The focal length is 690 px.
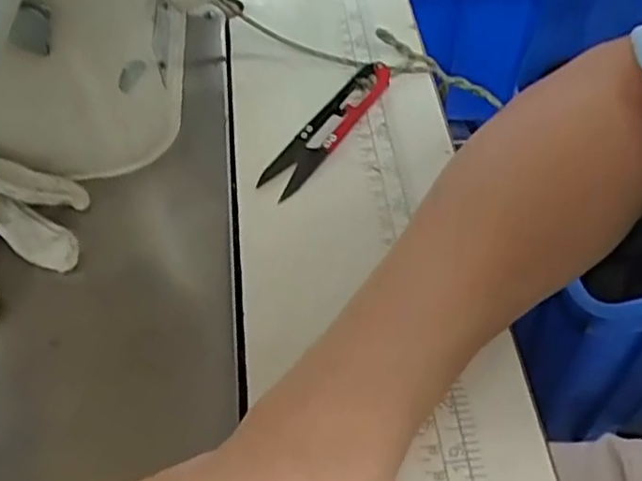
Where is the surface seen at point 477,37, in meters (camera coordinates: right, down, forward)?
(0.202, -0.262, 0.896)

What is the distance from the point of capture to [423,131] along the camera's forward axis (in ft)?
1.261

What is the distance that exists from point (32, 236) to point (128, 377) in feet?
0.552

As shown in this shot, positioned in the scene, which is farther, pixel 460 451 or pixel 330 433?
pixel 460 451

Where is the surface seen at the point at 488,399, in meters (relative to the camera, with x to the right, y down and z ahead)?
(0.068, 0.064, 0.280)

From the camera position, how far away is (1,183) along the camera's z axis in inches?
12.89

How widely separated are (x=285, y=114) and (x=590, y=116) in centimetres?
17.3

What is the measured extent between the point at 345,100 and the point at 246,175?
3.11 inches

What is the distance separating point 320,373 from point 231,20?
29.8cm

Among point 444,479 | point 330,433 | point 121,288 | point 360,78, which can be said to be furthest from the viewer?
point 121,288

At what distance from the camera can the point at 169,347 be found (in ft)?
1.530

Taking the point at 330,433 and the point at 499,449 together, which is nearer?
the point at 330,433

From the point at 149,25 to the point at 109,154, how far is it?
0.073 meters

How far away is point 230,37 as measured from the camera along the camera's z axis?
440mm

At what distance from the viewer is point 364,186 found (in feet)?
1.170

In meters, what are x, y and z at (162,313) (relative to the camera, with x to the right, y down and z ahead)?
(-0.104, 0.048, 0.457)

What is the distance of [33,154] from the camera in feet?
1.149

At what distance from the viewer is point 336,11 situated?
17.82 inches

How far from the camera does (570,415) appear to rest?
3.007 ft

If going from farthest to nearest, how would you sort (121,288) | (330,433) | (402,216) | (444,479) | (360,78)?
1. (121,288)
2. (360,78)
3. (402,216)
4. (444,479)
5. (330,433)

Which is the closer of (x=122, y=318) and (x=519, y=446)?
(x=519, y=446)

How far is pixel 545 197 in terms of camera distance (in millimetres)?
267

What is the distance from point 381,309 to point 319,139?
161mm
